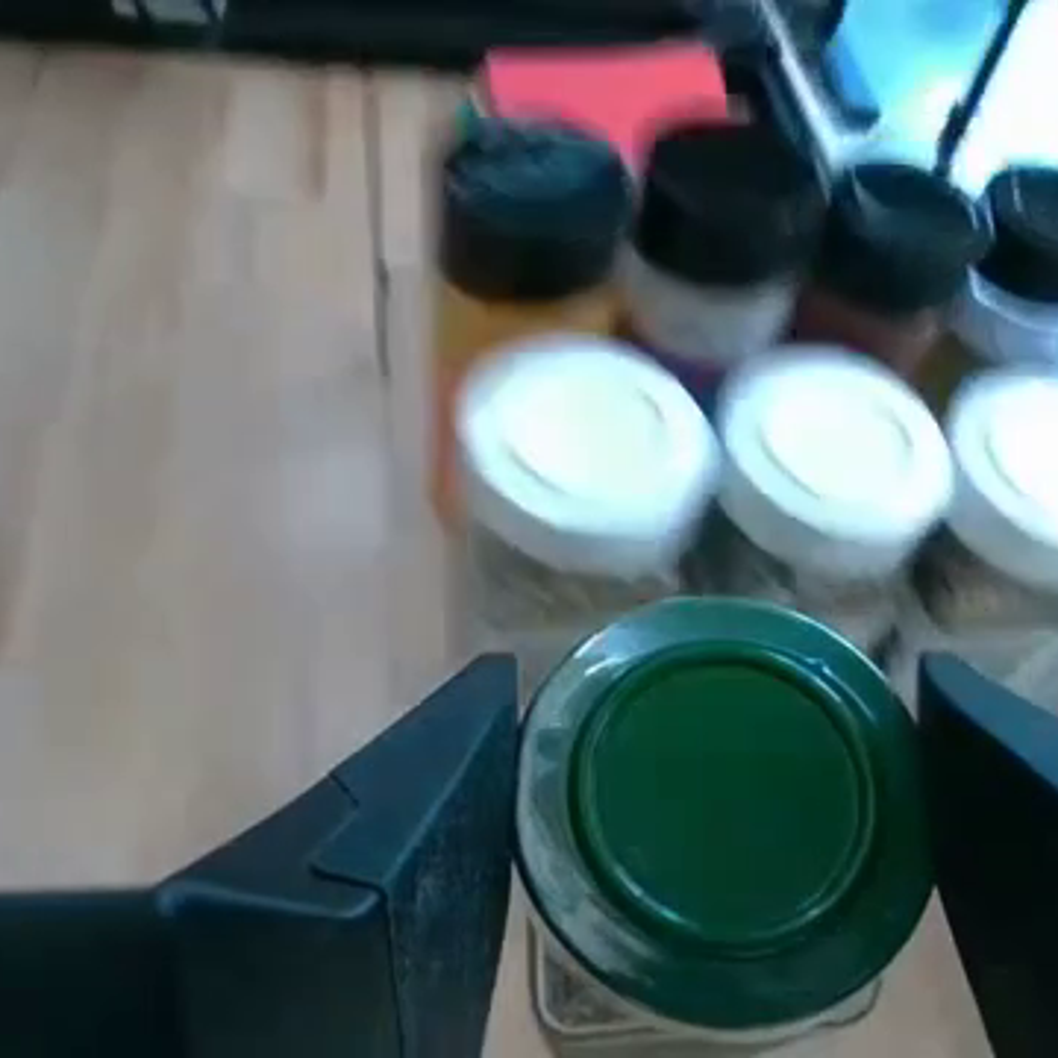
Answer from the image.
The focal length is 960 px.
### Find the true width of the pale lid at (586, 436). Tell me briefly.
The pale lid at (586, 436): about 4.5 centimetres.

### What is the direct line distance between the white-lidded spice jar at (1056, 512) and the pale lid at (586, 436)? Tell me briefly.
Close to 8.9 centimetres.

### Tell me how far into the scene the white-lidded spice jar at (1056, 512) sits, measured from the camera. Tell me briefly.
Roughly 17.9 centimetres from the viewpoint.

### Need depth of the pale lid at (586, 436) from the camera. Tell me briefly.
Roughly 17.0 centimetres from the viewpoint.

